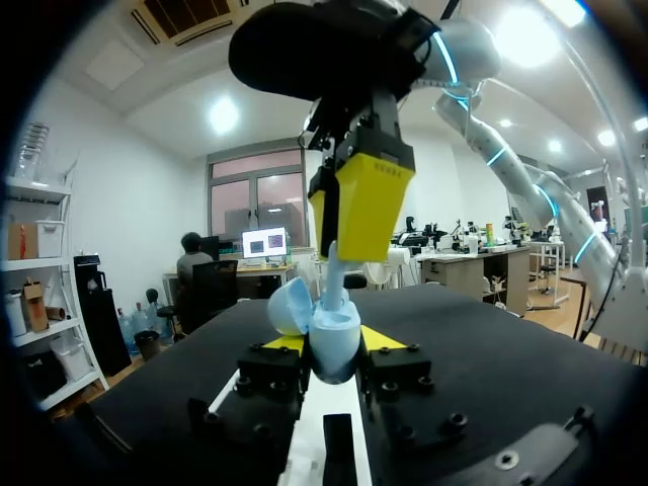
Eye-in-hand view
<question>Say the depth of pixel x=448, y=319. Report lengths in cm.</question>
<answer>about 36.1 centimeters</answer>
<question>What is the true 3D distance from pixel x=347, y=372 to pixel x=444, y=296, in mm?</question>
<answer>about 524 millimeters</answer>
